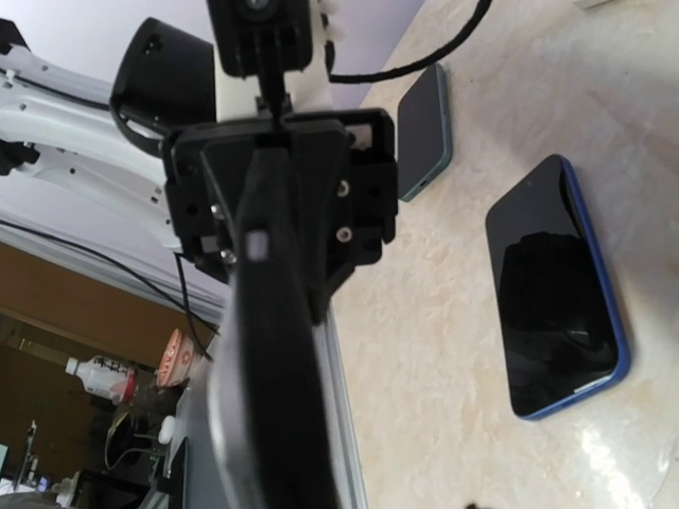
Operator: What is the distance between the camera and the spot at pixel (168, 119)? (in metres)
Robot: Depth: 0.282 meters.
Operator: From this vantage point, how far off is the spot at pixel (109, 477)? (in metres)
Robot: The camera is 3.113 meters from the spot at pixel (109, 477).
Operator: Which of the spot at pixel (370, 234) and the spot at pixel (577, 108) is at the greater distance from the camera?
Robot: The spot at pixel (577, 108) is deeper.
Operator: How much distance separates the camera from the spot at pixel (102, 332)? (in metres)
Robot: Somewhere near 1.677 meters.
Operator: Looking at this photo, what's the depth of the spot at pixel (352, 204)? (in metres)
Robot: Close to 0.226 meters.
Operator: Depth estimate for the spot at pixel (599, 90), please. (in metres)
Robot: I'd say 0.303 meters.
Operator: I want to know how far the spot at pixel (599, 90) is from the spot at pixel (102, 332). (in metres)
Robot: Roughly 1.690 meters.
